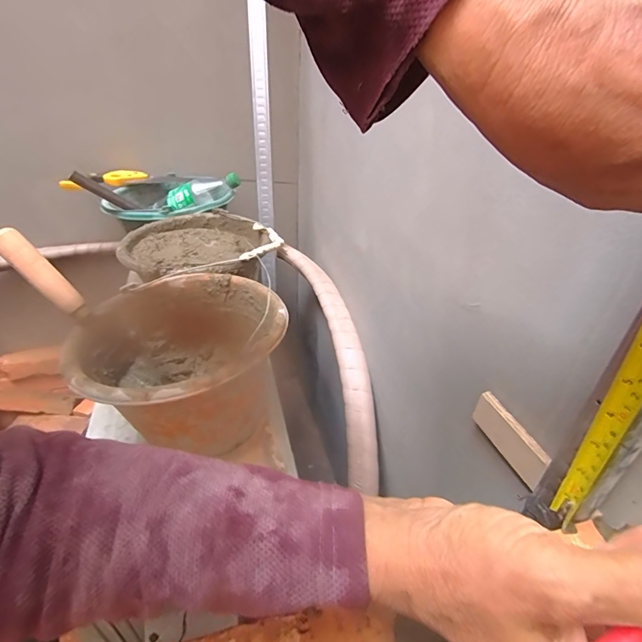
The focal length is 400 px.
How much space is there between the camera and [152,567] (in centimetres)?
17.6

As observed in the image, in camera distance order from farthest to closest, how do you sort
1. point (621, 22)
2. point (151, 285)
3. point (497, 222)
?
point (151, 285)
point (497, 222)
point (621, 22)

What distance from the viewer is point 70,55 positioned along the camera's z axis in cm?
82.1

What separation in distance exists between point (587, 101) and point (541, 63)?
20 mm

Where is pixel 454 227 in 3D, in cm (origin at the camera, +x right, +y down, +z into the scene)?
(14.6, -10.2, 43.5)

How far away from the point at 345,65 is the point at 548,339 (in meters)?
0.26

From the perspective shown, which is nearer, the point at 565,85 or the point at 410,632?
the point at 565,85

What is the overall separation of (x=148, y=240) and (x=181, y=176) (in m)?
0.35

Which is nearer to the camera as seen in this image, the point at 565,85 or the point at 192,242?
the point at 565,85

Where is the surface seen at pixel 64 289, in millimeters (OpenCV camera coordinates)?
(-300, -36, 466)

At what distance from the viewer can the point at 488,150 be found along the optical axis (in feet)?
1.19

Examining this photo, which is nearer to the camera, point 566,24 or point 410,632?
point 566,24

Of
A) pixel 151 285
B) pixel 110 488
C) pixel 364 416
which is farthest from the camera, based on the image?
pixel 364 416

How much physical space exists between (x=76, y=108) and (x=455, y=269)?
2.967ft

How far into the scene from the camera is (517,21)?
0.14 metres

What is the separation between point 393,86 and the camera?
0.17m

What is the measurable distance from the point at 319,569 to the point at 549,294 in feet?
0.91

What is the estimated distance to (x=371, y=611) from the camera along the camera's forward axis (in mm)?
241

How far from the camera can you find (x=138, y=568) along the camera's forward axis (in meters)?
0.18

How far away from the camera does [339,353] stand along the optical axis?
75.4cm

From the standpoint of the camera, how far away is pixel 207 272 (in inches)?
23.42

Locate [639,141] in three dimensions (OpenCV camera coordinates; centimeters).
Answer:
(10.8, -6.1, 13.5)

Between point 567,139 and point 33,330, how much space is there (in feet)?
7.66
